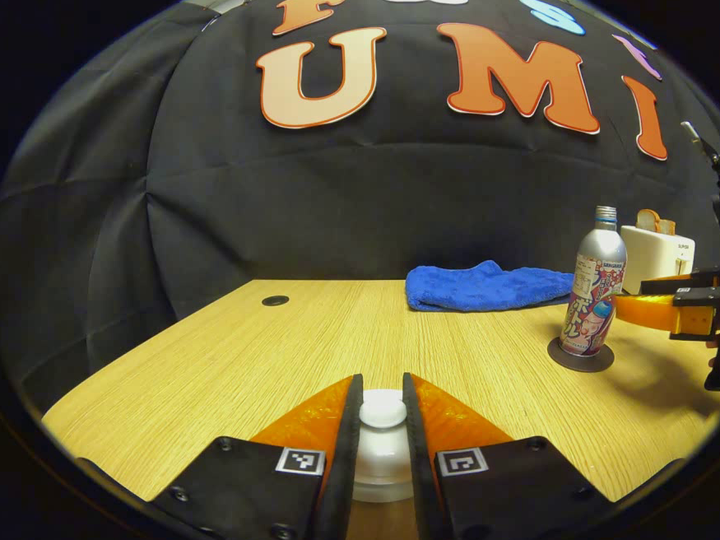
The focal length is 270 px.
<question>Checking: how far is the point at x=237, y=209 from my camera right now?</question>
<answer>23.0 inches</answer>
<question>Checking: how far is the point at x=546, y=289 from my camera right now?</question>
<answer>14.6 inches</answer>
<question>Checking: how far is the point at x=527, y=230 from my camera right now?</question>
<answer>19.4 inches</answer>
<question>Checking: how far is the point at x=573, y=392 from my camera right now?</question>
<answer>6.6 inches</answer>
<question>Checking: how far is the point at x=433, y=406 from my camera right now?</question>
<answer>4.1 inches</answer>
<question>Checking: how far is the point at x=573, y=161 from my camera right now?</question>
<answer>15.8 inches</answer>
<question>dist the point at x=546, y=289 to the point at x=573, y=392?</question>
<answer>10.0 inches</answer>
